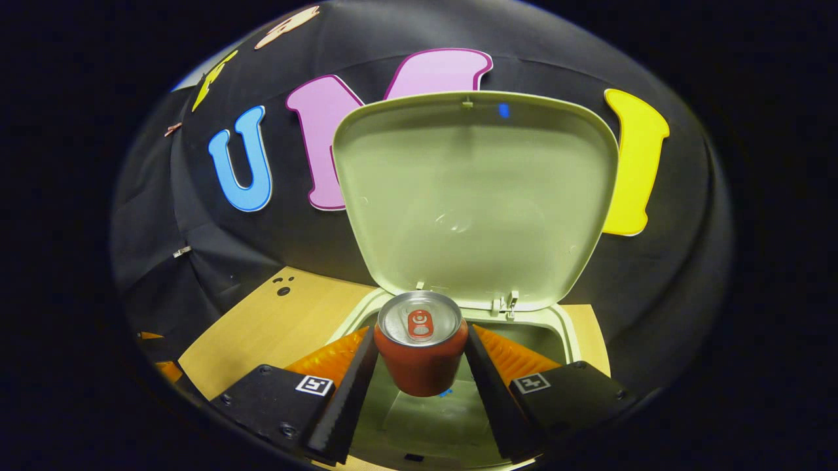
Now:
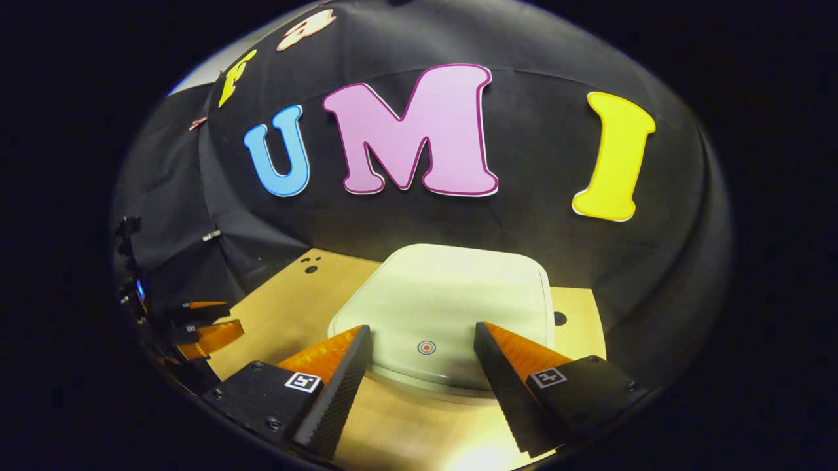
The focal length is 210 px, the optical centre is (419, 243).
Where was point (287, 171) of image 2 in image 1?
[249, 183]
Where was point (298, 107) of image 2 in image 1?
[261, 108]
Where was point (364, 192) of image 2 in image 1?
[330, 208]
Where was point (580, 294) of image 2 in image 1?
[579, 310]
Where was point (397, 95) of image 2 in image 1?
[372, 86]
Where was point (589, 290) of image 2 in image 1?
[589, 305]
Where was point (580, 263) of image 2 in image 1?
[581, 279]
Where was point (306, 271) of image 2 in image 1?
[279, 292]
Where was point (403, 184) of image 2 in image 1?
hidden
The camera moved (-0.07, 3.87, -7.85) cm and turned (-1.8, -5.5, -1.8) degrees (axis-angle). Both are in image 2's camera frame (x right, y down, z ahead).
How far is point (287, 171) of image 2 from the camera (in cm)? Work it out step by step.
Same point in image 1: (249, 183)
Lens distortion: too large to triangulate
Depth by eye: about 48.7 cm
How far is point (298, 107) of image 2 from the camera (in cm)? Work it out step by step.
Same point in image 1: (261, 108)
Lens distortion: too large to triangulate
Depth by eye: about 34.4 cm
